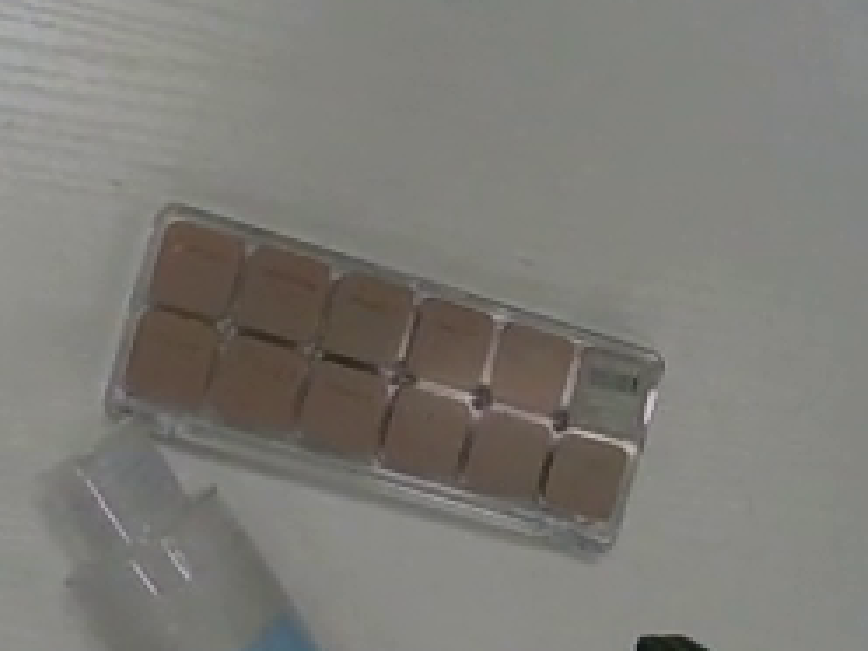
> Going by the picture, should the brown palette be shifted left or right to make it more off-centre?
Left.
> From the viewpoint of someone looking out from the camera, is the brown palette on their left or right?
Left.
